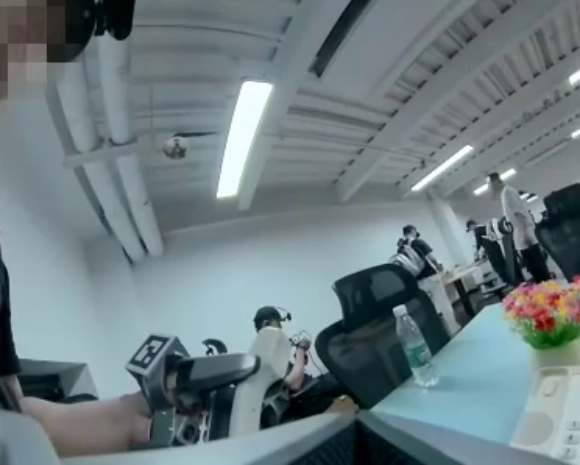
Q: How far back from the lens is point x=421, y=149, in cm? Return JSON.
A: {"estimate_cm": 357}
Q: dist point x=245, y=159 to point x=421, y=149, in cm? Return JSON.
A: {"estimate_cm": 306}
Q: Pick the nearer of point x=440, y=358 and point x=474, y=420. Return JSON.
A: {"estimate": "point x=474, y=420"}
